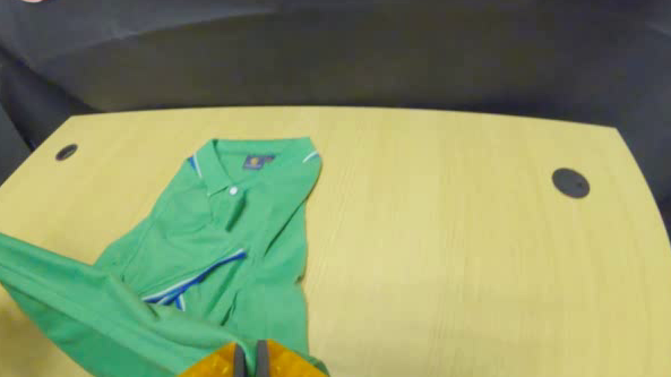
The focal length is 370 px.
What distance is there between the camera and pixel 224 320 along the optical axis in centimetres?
28.7

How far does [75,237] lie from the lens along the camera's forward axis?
1.257 feet

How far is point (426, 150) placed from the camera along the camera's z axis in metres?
0.460

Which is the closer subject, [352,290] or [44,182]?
[352,290]

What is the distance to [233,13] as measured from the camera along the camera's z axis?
46.2cm

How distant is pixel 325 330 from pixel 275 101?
0.438 meters

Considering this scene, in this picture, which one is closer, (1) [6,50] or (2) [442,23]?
(2) [442,23]

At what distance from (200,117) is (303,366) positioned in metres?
0.569

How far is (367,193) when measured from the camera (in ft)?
1.328

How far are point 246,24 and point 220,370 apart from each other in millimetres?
516

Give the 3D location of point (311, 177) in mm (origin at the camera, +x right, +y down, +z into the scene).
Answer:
(-27, -15, 417)

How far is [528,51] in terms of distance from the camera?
0.418 meters

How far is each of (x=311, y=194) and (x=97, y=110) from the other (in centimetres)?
59.8

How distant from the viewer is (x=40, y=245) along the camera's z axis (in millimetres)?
373

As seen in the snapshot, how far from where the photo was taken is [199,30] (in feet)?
1.610

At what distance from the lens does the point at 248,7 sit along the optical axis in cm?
45.2

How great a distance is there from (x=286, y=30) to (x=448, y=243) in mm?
387

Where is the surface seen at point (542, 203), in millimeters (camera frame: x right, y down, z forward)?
(245, 17, 371)

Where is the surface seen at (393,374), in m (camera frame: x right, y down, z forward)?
(0.054, 0.162, 0.249)

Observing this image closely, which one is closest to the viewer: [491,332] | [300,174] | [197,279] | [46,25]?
[491,332]

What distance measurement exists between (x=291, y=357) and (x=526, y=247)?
29.6 centimetres

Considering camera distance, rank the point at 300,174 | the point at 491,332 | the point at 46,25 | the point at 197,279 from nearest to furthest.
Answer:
the point at 491,332 < the point at 197,279 < the point at 300,174 < the point at 46,25

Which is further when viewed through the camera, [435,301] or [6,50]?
[6,50]
